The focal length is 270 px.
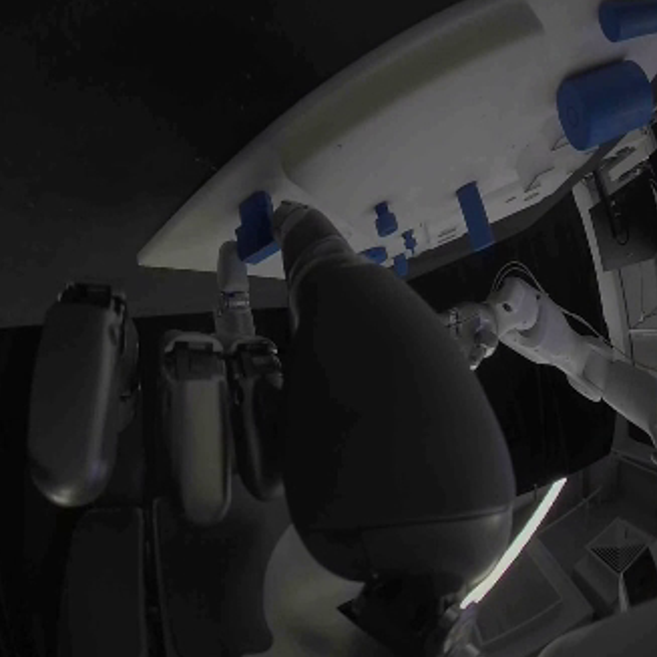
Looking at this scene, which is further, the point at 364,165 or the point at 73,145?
the point at 364,165

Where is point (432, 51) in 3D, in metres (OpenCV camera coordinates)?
(0.039, -0.076, 0.071)

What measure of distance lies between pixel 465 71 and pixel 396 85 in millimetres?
25

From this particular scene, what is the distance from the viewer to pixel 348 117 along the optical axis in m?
0.086

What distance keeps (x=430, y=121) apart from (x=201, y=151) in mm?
96

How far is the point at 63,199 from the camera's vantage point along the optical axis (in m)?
0.074

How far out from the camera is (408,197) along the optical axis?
0.532 feet

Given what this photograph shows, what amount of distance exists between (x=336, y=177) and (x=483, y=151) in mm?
94

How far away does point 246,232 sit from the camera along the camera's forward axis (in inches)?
5.06

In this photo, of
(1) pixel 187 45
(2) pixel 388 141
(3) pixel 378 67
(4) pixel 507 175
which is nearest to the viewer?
(1) pixel 187 45

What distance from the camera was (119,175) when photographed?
0.273 feet

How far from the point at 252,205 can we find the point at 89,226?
0.088 m

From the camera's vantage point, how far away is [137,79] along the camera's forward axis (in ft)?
0.177

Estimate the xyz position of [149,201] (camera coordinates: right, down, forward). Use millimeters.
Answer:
(-87, -50, 107)

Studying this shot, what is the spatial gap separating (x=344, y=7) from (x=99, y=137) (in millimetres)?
91

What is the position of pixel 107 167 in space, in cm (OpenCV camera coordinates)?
(-8.7, -5.1, 7.6)

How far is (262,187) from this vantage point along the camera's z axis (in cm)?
12.5

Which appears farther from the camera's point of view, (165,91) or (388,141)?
(388,141)

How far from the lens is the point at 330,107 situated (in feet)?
0.289

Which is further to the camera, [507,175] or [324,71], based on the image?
[507,175]

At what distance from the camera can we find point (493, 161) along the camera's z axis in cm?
14.9

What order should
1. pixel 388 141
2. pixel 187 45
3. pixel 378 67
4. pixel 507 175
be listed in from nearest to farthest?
pixel 187 45 < pixel 378 67 < pixel 388 141 < pixel 507 175
